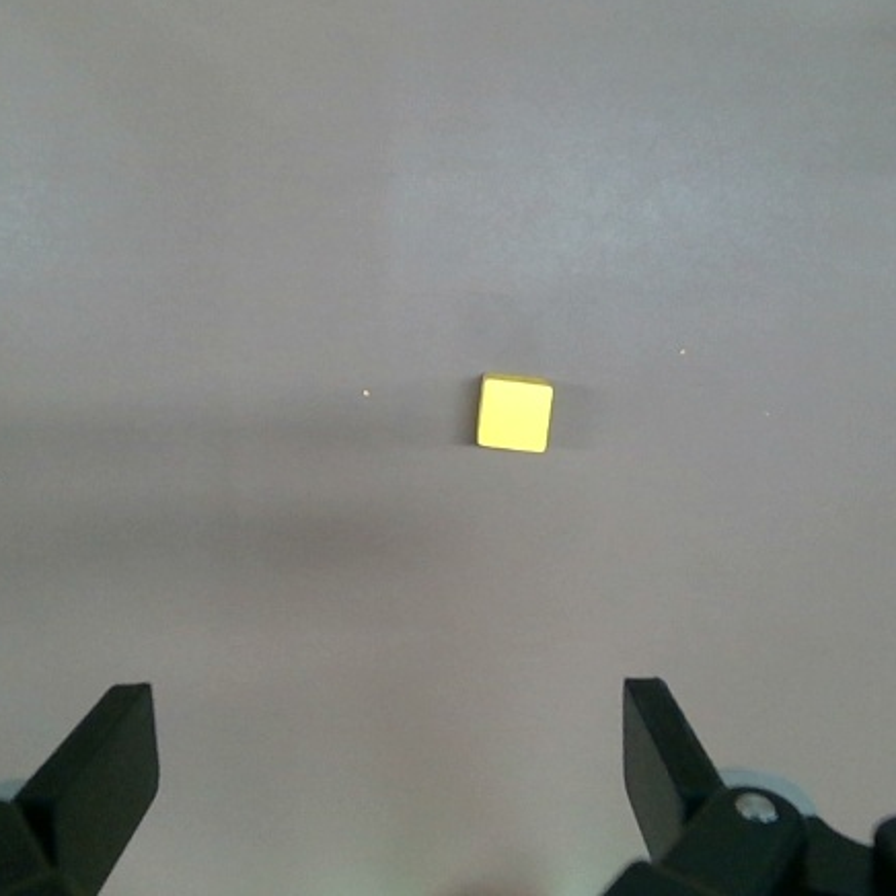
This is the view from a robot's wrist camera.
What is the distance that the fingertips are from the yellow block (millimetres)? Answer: about 418 mm
